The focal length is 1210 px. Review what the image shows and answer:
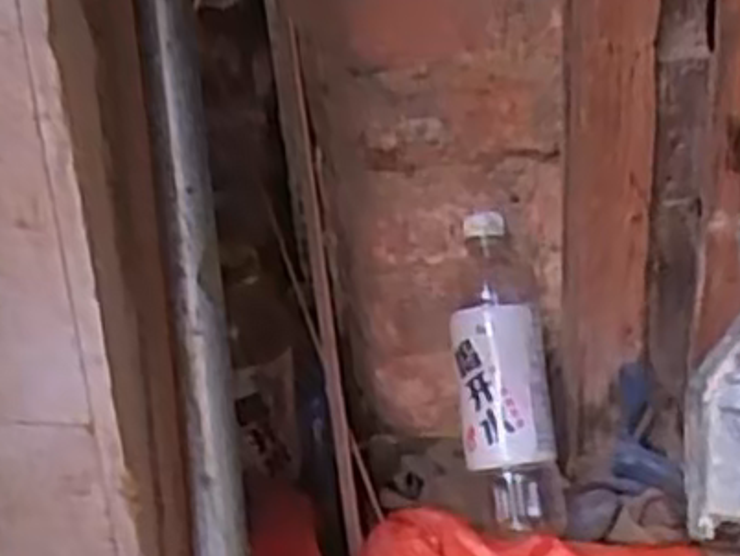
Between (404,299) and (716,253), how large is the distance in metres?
0.241

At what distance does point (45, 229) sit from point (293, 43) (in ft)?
1.681

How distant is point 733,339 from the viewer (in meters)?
0.656

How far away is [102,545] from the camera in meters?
0.516

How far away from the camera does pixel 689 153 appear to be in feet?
2.673

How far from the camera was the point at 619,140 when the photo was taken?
2.611 feet

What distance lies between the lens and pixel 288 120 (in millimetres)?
986

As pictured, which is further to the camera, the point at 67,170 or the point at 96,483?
the point at 96,483

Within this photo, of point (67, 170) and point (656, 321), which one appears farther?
point (656, 321)

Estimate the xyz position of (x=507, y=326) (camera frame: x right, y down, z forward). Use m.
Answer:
(0.091, 0.032, 0.801)

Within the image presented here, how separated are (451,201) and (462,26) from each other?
0.394 ft

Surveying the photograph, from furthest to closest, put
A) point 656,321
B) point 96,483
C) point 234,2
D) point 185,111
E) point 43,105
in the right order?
1. point 234,2
2. point 656,321
3. point 185,111
4. point 96,483
5. point 43,105

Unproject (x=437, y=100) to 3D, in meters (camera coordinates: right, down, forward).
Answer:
(0.047, -0.119, 0.833)

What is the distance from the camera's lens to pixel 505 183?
33.85 inches

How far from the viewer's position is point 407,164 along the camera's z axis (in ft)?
2.768

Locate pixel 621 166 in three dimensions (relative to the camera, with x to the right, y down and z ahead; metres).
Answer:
(0.167, -0.074, 0.803)

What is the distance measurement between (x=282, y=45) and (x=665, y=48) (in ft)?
1.032

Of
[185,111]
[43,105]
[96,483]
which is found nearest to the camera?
[43,105]

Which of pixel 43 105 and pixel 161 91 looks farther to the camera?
pixel 161 91

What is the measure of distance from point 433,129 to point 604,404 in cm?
23.7

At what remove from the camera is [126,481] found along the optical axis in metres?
0.505

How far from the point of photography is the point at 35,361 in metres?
0.477

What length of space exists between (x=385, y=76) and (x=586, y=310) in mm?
209
